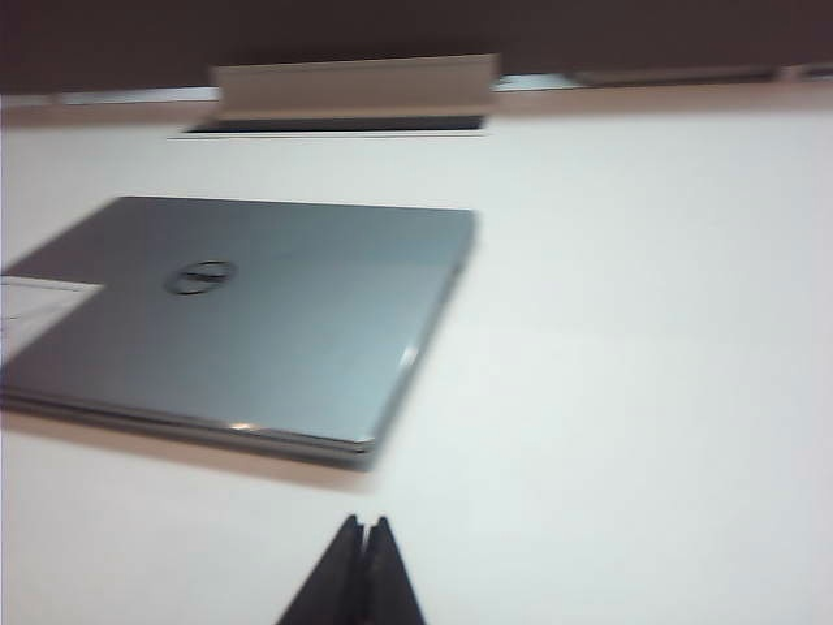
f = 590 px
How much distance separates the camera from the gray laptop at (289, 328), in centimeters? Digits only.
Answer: 33.3
